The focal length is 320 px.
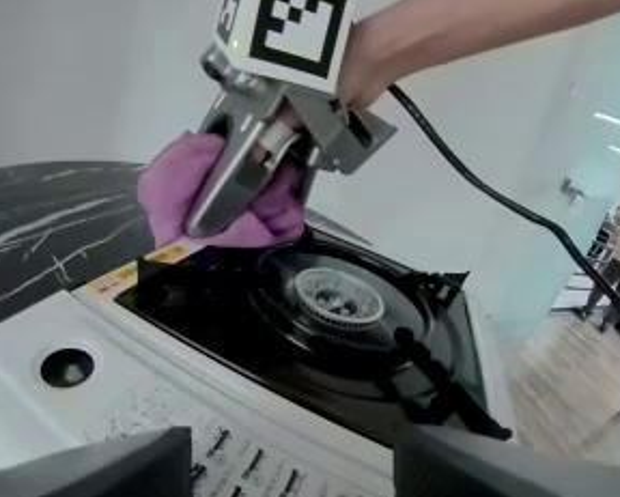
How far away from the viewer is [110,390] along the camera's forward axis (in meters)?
0.11

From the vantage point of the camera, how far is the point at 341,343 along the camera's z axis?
6.69 inches

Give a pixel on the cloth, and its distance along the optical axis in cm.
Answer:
(175,188), 21.6 cm

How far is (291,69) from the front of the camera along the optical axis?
17.2cm

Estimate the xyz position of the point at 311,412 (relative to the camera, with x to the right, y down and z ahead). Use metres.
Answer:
(0.001, 0.071, 0.131)

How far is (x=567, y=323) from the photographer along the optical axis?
256.6cm

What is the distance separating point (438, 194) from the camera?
1.26 meters

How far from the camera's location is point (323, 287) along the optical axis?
0.25 metres

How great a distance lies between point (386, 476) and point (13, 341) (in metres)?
0.17

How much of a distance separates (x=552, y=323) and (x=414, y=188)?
2293 millimetres

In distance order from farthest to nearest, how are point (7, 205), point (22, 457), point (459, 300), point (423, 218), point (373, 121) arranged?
point (423, 218) > point (7, 205) > point (459, 300) > point (373, 121) > point (22, 457)

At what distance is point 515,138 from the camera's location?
1243mm

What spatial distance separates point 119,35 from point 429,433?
0.99m

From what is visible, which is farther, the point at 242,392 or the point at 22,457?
the point at 242,392

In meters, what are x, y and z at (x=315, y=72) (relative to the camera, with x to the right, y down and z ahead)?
(0.004, -0.103, 0.178)

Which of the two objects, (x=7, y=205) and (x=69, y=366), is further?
(x=7, y=205)

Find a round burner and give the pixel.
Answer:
[326, 295]

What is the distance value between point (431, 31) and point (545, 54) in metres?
1.41

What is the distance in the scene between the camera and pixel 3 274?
240 millimetres
